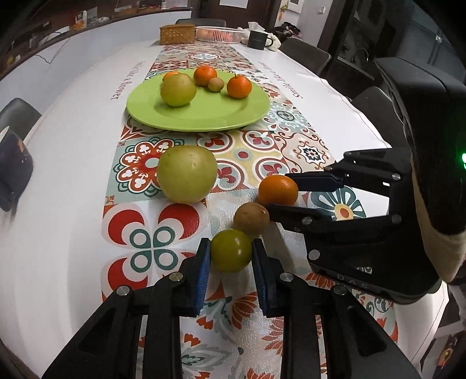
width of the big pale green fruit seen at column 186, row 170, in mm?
Approx. 46mm
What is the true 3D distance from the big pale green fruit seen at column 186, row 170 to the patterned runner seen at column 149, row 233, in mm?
Approx. 61mm
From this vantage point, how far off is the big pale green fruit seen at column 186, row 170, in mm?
Approx. 122mm
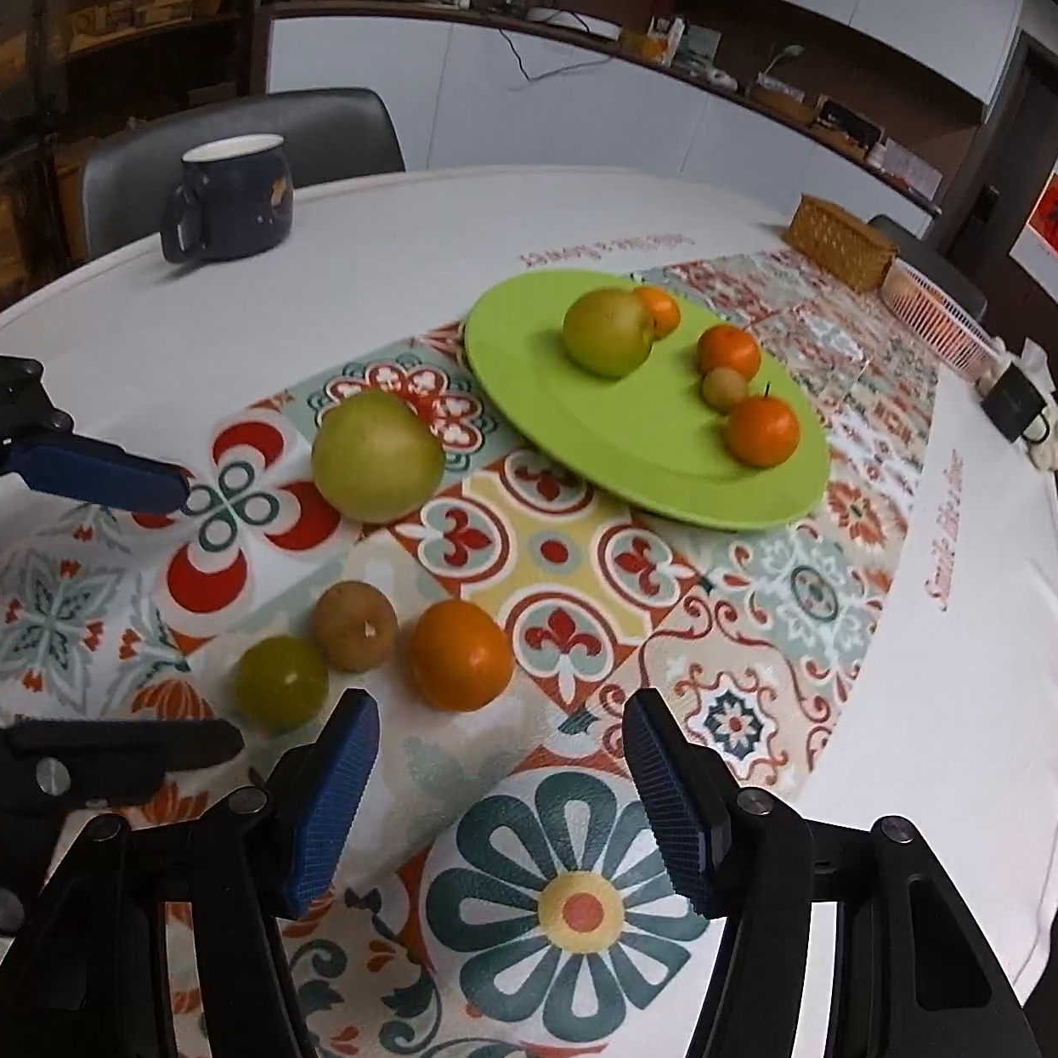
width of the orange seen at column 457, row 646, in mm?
Approx. 30mm
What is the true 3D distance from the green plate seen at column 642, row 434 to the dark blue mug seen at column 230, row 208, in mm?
Approx. 310mm
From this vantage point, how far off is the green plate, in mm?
Approx. 252mm
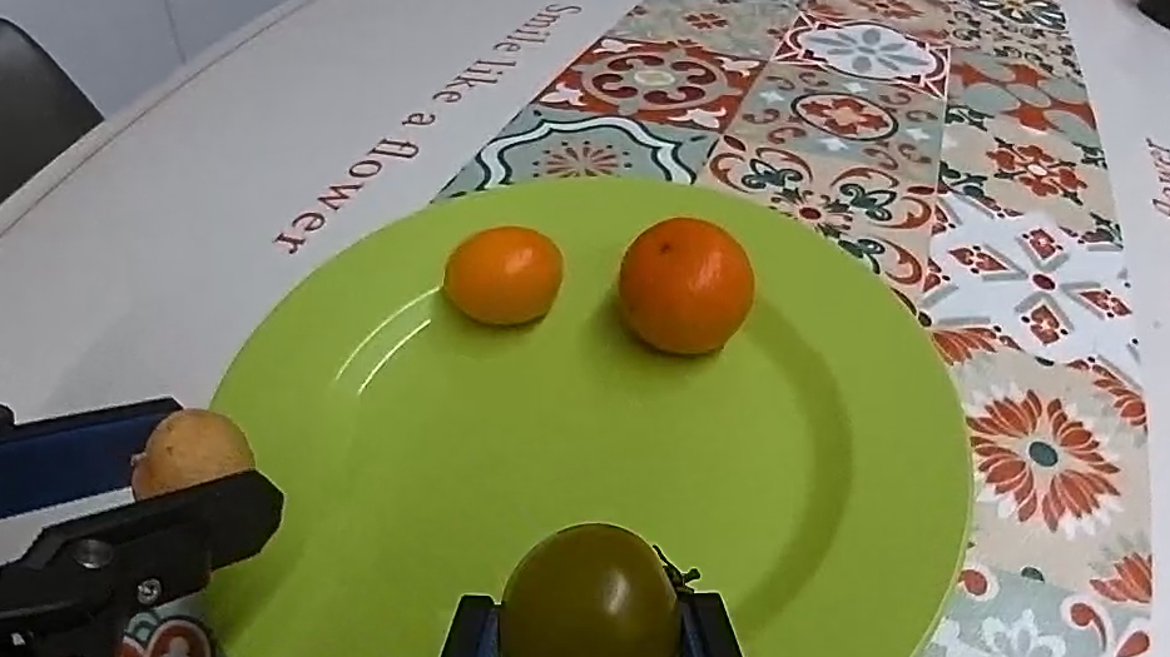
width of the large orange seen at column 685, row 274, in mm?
Approx. 40mm
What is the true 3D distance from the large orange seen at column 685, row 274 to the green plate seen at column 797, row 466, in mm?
Approx. 62mm
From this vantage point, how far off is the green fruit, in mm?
Approx. 104mm
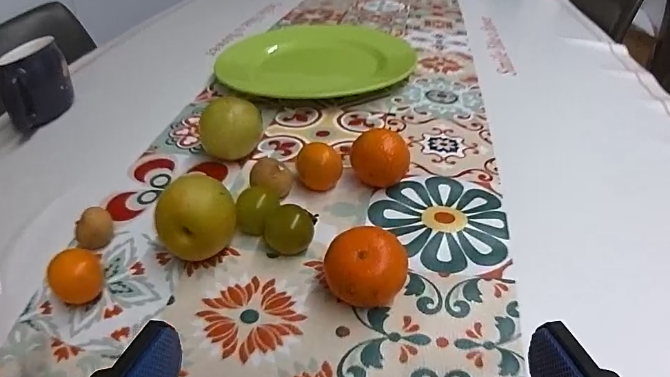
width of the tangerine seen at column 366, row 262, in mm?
Approx. 41mm
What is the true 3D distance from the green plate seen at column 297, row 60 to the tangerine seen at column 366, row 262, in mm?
Approx. 334mm
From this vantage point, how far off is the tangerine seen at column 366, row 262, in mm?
Approx. 199mm
